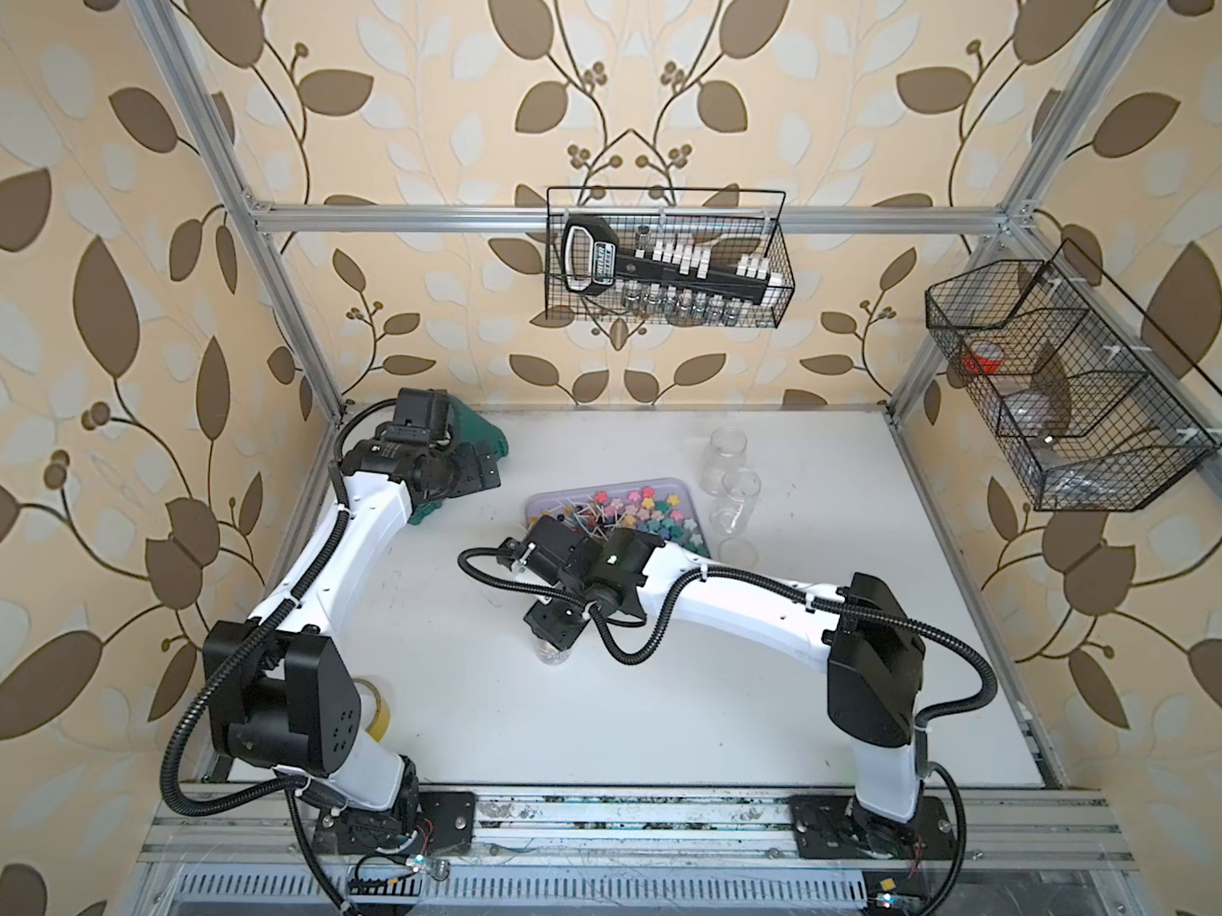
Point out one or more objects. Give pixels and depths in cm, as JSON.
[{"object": "clear jar of star candies", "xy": [728, 445], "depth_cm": 102.2}, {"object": "black socket set holder", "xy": [687, 279], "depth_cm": 84.1}, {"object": "red lidded jar in basket", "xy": [987, 360], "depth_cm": 82.7}]
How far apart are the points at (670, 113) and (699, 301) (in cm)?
25.9
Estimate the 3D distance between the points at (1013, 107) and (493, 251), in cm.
78.2
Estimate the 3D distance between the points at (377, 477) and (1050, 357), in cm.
89.7
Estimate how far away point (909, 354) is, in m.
1.162
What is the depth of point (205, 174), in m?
0.865
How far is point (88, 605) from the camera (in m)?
0.656
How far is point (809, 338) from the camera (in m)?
1.133
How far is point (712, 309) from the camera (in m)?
0.890
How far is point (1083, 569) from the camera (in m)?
0.826
